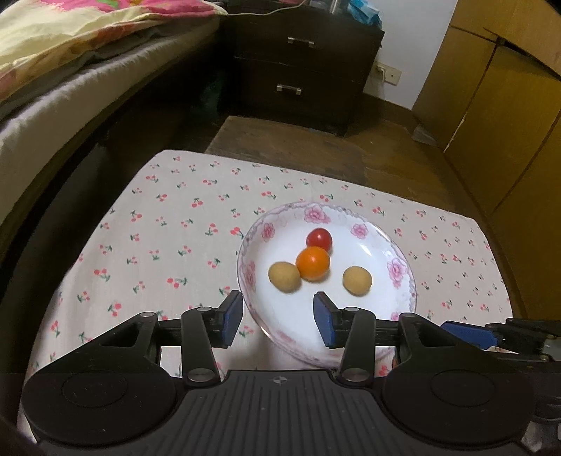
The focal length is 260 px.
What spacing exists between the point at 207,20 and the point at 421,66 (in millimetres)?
1106

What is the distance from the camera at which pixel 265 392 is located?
0.055 meters

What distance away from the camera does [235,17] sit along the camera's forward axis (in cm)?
65.1

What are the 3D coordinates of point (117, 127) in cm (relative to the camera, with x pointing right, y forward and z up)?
(-23.7, 30.4, 15.9)

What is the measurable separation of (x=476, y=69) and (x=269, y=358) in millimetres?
1250

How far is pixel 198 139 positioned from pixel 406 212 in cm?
61.3

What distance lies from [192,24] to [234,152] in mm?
434

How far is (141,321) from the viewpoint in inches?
3.45

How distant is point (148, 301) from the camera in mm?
216

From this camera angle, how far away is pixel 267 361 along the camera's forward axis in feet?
0.685

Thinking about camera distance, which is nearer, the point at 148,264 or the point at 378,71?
the point at 148,264

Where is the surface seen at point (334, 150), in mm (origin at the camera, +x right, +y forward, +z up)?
(102, 467, 162)

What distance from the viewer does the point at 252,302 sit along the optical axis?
211 mm

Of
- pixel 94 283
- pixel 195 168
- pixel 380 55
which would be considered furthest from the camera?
pixel 380 55

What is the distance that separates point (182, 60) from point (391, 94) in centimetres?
115.9

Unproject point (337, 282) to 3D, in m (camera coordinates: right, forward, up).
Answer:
(0.060, 0.269, -0.047)

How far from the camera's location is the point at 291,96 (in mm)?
898

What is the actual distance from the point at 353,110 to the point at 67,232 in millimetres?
1009

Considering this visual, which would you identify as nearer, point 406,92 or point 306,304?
point 306,304

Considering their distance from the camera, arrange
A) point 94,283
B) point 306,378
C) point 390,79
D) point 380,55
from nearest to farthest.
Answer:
point 306,378
point 94,283
point 380,55
point 390,79

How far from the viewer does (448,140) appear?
940 millimetres

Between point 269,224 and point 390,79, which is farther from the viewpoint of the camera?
point 390,79

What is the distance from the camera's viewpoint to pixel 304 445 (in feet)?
0.127
